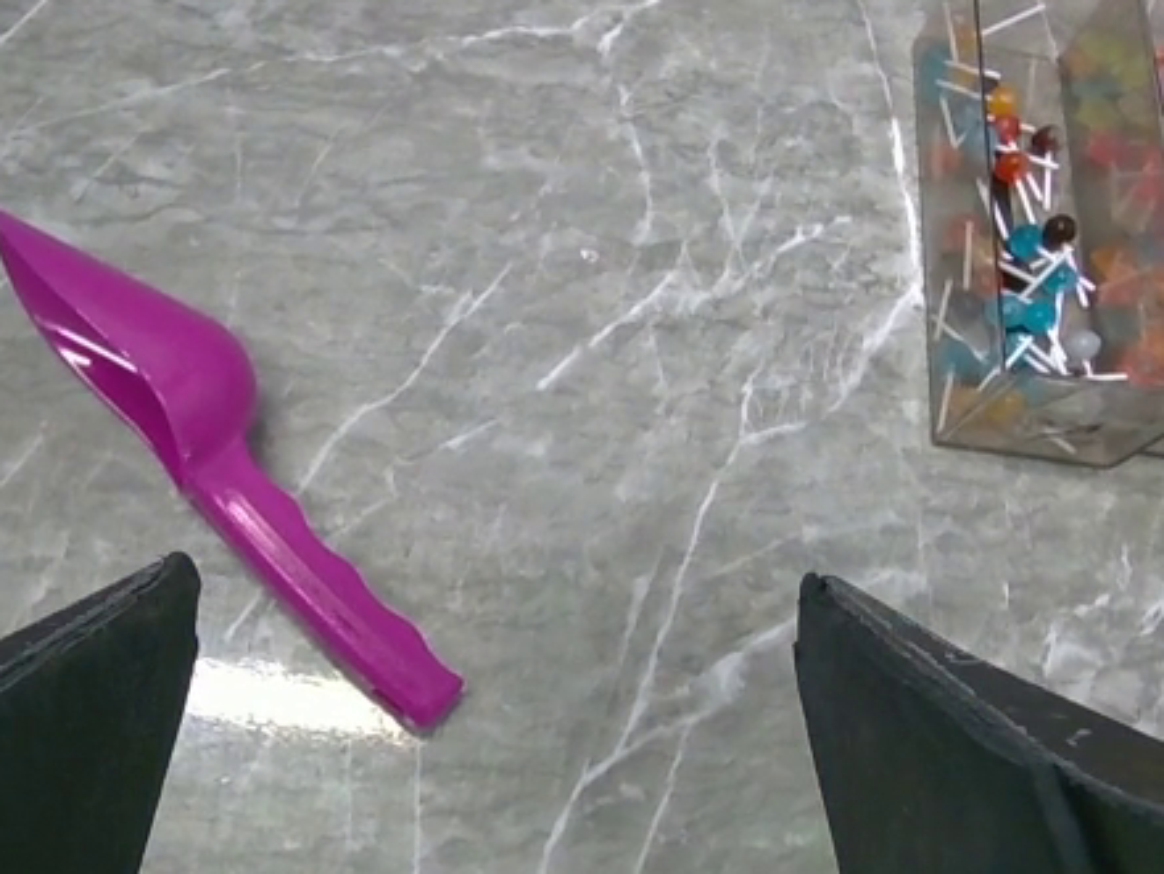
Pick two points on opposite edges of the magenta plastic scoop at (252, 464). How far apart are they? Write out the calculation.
Real size ≈ 20.4 cm
Opposite edges: (45, 232), (457, 692)
Size in the image = √((457 − 45)² + (692 − 232)²) = 618 px
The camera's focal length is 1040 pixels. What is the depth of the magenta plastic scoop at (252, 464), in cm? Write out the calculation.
Distance from the camera = focal length × real size ÷ size in the image = 1040 × 20.4 ÷ 618 = 34.3 cm
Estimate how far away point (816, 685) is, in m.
0.136
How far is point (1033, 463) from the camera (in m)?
0.428
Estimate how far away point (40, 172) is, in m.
0.412
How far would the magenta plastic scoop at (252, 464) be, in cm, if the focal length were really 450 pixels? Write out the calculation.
Distance from the camera = focal length × real size ÷ size in the image = 450 × 20.4 ÷ 618 = 14.9 cm
